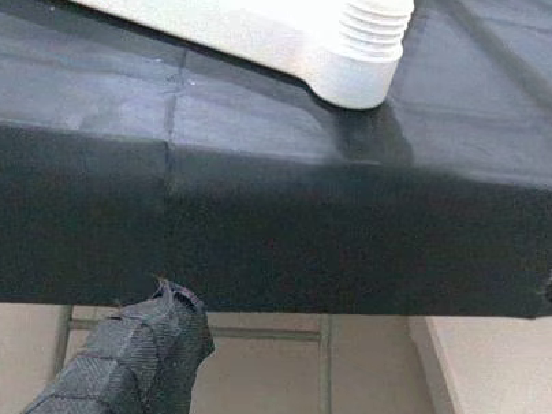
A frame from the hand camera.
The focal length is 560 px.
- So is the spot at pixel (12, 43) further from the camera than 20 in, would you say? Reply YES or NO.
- NO
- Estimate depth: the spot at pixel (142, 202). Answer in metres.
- About 0.272 m.
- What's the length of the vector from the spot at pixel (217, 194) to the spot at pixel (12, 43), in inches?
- About 5.3 in.
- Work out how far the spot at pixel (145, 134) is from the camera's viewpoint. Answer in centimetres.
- About 27.0 cm from the camera.
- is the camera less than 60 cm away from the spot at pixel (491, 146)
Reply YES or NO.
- YES
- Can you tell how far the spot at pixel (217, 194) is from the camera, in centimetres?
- Its depth is about 27.4 cm.
